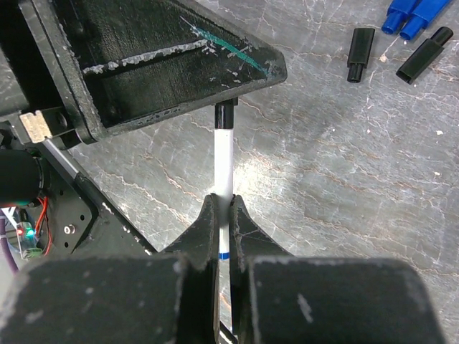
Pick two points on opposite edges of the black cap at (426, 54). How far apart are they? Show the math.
True span ≈ 1.1 cm
Edge pixels: (419, 47), (432, 60)
Apparent span = √((432 − 419)² + (60 − 47)²) = 18 px
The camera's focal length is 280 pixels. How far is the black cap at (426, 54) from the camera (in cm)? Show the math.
Depth = focal length × true span / apparent span = 280 × 1.1 / 18 = 17.1 cm
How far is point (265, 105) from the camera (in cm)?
21.9
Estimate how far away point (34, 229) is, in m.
0.32
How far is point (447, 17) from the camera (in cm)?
17.2
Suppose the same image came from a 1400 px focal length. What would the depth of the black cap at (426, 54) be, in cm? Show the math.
Depth = focal length × true span / apparent span = 1400 × 1.1 / 18 = 85.6 cm
